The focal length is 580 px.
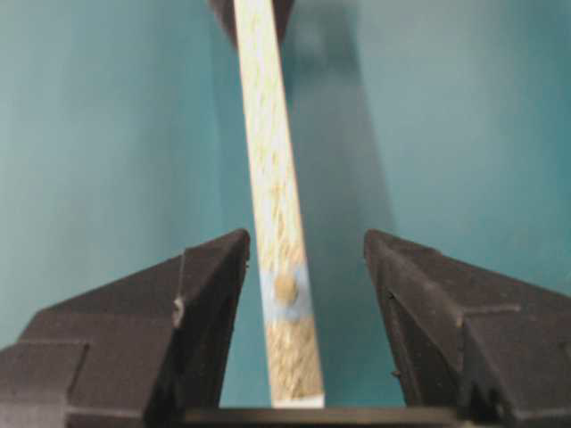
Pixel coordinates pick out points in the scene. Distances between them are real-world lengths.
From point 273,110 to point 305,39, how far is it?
11.2 centimetres

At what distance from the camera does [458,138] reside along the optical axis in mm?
272

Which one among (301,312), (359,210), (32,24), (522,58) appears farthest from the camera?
(32,24)

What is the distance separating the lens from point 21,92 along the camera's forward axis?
0.314 metres

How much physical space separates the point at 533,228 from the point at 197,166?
154 millimetres

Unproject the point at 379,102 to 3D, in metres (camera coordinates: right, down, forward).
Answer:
(0.048, -0.059, 0.287)

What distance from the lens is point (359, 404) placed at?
0.724 feet

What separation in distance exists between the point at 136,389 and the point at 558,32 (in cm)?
30.1

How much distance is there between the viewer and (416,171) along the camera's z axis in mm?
266

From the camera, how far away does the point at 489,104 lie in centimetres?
28.0

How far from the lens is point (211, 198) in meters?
0.270

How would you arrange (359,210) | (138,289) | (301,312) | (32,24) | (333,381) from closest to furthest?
(138,289)
(301,312)
(333,381)
(359,210)
(32,24)

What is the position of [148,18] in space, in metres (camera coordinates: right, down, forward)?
(-0.076, -0.116, 0.331)

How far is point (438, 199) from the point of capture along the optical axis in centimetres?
25.8

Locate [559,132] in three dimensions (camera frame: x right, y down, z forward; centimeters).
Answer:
(12.9, -4.2, 26.8)

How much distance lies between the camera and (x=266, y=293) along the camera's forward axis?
7.06 inches

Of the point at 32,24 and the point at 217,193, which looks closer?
the point at 217,193

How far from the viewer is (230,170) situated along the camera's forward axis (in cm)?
27.7

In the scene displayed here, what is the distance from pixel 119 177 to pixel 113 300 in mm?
200

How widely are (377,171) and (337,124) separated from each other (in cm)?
3.3

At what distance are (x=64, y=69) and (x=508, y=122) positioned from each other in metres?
0.233

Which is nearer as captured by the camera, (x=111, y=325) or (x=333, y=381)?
(x=111, y=325)
